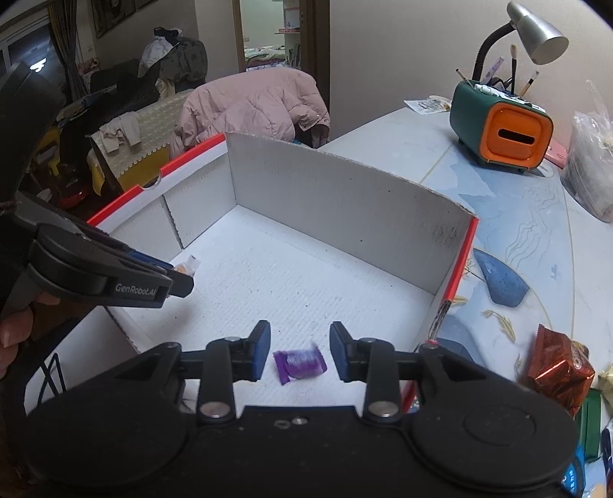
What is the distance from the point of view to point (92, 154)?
128.5 cm

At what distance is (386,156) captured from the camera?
0.456 meters

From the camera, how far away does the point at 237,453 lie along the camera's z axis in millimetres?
44

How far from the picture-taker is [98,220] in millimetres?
207

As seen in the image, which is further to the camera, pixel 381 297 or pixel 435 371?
pixel 381 297

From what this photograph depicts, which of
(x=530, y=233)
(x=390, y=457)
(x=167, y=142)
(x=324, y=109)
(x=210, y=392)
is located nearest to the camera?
(x=390, y=457)

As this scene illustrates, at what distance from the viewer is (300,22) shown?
6.324 feet

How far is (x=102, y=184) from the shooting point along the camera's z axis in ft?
4.460

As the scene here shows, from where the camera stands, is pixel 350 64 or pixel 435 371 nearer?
pixel 435 371

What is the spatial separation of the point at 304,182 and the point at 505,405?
26.4 cm

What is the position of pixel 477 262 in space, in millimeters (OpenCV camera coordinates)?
(211, 2, 295)

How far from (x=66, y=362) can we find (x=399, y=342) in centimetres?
35.0

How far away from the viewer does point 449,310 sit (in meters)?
0.256

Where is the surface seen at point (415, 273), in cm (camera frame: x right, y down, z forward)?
(11.3, 1.2, 26.5)

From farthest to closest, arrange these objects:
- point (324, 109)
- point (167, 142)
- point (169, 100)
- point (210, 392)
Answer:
1. point (167, 142)
2. point (169, 100)
3. point (324, 109)
4. point (210, 392)

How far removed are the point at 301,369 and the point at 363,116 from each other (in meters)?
1.141

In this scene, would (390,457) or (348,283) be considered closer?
(390,457)

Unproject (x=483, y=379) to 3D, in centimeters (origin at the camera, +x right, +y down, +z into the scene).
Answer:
(5.2, 3.4, 6.5)

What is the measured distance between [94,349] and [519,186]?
0.695m

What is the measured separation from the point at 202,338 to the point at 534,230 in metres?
0.478

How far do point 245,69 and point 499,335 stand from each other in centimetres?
220.0

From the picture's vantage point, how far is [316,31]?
6.380 feet

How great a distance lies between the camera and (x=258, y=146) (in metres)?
0.285
